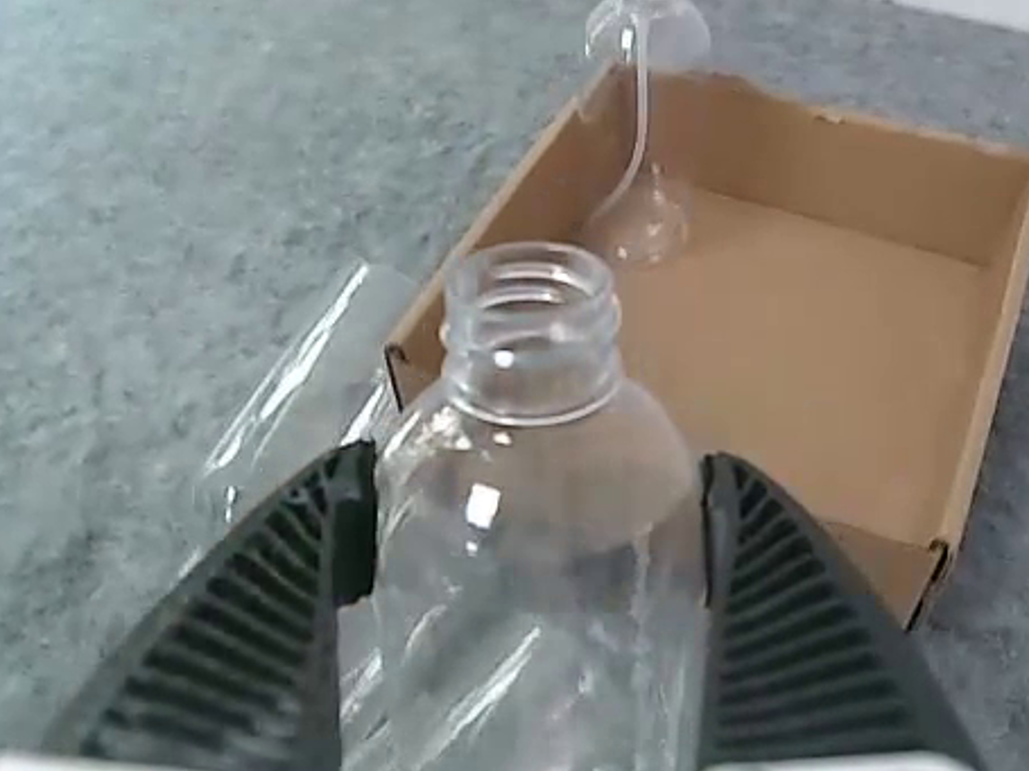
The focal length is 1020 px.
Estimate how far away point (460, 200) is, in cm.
41.0
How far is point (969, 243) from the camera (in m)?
0.37
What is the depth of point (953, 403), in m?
0.34
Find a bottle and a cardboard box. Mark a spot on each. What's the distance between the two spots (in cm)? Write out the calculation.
Bottle: pixel (647, 30), depth: about 31.5 cm
Cardboard box: pixel (824, 338), depth: about 35.5 cm
Difference across the image: about 11.7 cm
Depth difference = 35.5 - 31.5 = 4.0 cm
Straight-line distance = sqrt(difference across the image^2 + depth difference^2) = sqrt(11.7^2 + 4.0^2) = 12.4 cm
